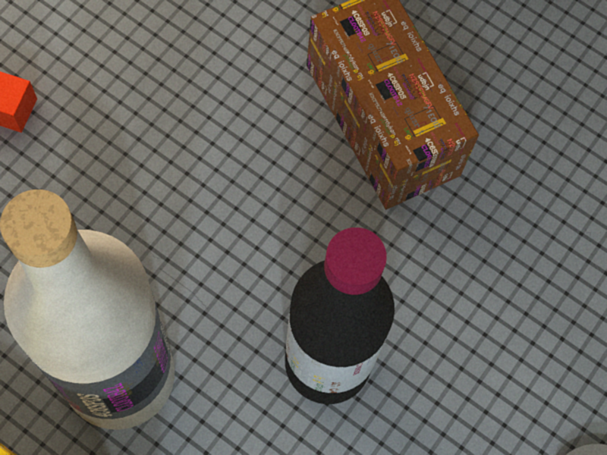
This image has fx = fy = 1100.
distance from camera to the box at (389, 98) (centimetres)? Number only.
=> 74.8
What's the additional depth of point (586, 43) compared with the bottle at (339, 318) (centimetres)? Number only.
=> 26.3
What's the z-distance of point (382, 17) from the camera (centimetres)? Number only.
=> 76.9
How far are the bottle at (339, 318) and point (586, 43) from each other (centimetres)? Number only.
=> 38.3
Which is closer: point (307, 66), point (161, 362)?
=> point (161, 362)
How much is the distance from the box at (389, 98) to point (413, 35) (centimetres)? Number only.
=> 5.2
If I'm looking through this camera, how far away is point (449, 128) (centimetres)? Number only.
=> 74.2
